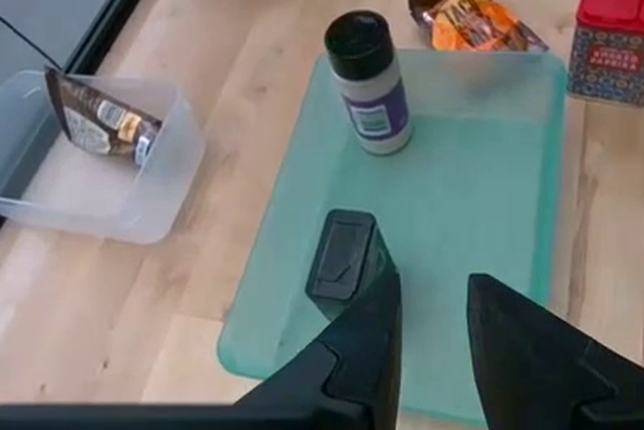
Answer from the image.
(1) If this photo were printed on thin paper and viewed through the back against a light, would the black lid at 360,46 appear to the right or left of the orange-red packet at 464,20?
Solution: right
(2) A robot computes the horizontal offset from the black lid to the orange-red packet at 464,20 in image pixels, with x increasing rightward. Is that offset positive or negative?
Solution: positive
